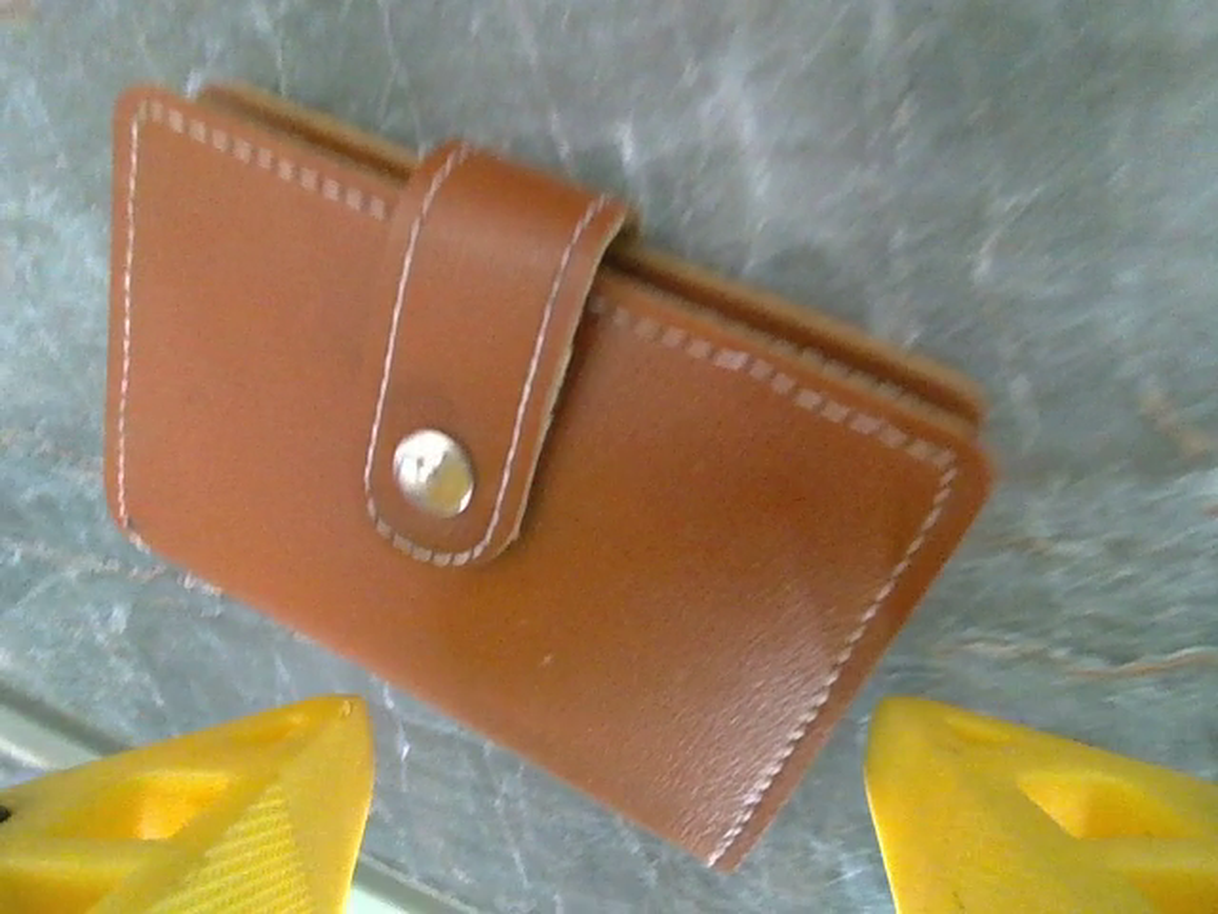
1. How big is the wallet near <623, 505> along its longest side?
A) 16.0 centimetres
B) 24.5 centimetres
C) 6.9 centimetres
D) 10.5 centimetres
D
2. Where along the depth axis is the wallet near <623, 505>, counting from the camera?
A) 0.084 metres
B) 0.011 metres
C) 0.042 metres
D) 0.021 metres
A
